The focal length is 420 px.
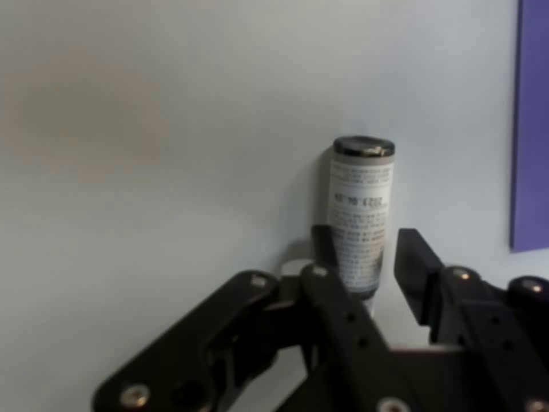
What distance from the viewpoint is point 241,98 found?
164 millimetres

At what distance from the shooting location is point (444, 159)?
169mm

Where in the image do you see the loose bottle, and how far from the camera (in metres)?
(360, 195), 0.149 metres

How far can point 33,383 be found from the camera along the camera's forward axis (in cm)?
21.4

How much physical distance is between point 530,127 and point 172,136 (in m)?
0.14

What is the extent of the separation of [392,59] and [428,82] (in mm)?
17

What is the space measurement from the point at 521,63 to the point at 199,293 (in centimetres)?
16.3

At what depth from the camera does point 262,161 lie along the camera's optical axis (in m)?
0.17

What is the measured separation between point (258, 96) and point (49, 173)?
0.09 meters

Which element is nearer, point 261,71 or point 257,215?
point 261,71

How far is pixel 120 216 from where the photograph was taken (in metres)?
0.18

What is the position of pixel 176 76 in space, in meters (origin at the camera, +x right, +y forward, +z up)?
(-0.037, 0.161, 0.049)

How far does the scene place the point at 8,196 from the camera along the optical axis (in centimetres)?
18.0

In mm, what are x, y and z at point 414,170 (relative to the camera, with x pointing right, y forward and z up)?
(58, 171, 15)

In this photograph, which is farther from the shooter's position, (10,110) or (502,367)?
(10,110)

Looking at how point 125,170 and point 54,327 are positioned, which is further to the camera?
point 54,327

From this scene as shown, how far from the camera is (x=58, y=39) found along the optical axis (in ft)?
0.52

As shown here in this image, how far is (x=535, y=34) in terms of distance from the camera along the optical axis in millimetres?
152
